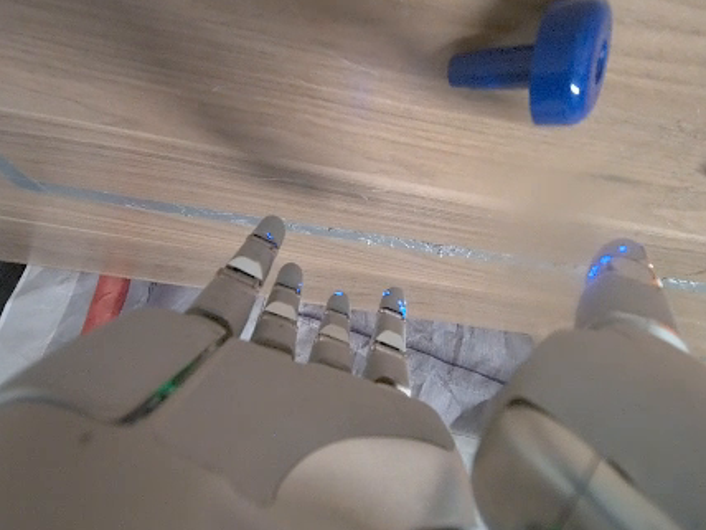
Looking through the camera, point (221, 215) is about 11.3in away.
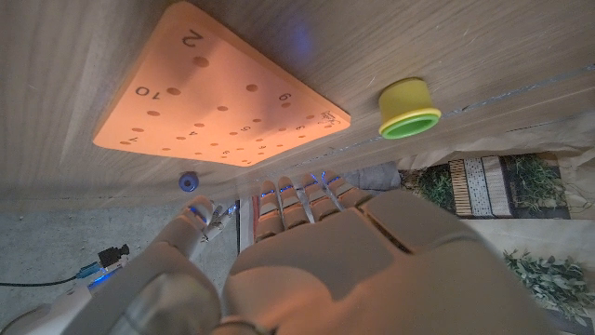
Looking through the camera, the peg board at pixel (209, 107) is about 7.0in away.
